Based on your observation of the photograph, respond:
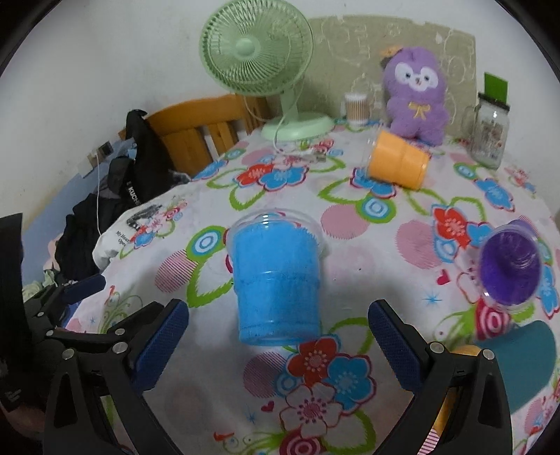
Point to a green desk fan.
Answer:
[259,49]

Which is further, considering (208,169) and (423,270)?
(208,169)

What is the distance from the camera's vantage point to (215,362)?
5.88 inches

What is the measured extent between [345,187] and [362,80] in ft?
1.135

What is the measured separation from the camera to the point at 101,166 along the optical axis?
0.834m

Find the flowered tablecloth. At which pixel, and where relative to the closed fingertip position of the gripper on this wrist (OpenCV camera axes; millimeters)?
(350, 252), offset (68, -24, 69)

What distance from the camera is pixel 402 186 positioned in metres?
0.249

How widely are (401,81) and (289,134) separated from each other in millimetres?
268

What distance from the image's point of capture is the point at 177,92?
603mm

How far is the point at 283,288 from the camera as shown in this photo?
12.4cm

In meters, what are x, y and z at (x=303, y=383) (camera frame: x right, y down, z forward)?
(0.018, 0.102, 0.127)

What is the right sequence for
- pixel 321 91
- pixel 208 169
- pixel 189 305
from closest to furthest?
pixel 189 305
pixel 208 169
pixel 321 91

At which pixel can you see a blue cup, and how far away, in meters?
[277, 280], 0.126 meters

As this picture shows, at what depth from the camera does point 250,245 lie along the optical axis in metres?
0.139

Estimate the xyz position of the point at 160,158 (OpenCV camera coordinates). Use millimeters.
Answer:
(-513, -351, 789)

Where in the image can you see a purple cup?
(509, 270)

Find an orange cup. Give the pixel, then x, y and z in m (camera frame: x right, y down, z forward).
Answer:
[397,161], at (0.141, -0.092, 0.215)

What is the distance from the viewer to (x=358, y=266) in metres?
0.186

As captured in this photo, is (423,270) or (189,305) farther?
(189,305)

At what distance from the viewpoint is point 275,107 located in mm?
537

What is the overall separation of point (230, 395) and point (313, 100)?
2.003 ft

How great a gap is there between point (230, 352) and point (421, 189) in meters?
0.292

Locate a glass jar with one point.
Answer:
(490, 133)
